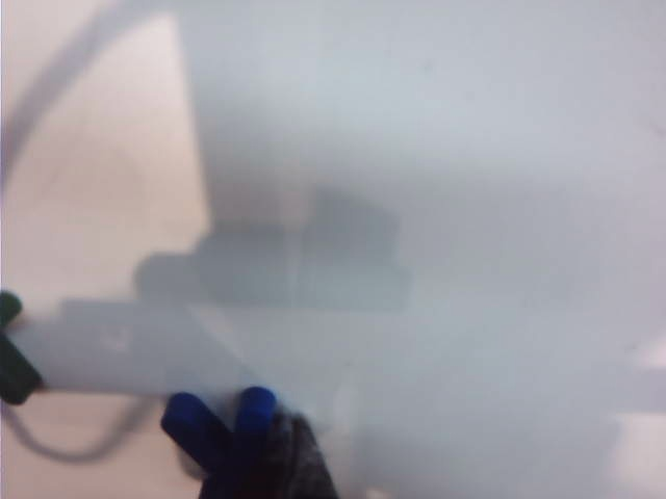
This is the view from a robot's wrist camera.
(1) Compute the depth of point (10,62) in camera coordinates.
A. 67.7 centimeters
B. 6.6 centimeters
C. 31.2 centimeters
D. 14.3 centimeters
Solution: B. 6.6 centimeters
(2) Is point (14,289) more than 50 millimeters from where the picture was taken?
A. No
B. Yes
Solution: B. Yes
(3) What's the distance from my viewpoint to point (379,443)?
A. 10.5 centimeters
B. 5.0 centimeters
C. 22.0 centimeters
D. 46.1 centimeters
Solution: A. 10.5 centimeters
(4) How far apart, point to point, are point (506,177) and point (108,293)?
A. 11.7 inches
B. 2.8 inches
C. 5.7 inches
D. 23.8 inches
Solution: B. 2.8 inches
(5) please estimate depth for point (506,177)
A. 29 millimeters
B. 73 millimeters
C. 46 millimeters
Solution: B. 73 millimeters
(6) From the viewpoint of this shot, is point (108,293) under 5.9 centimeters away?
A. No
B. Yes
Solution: A. No
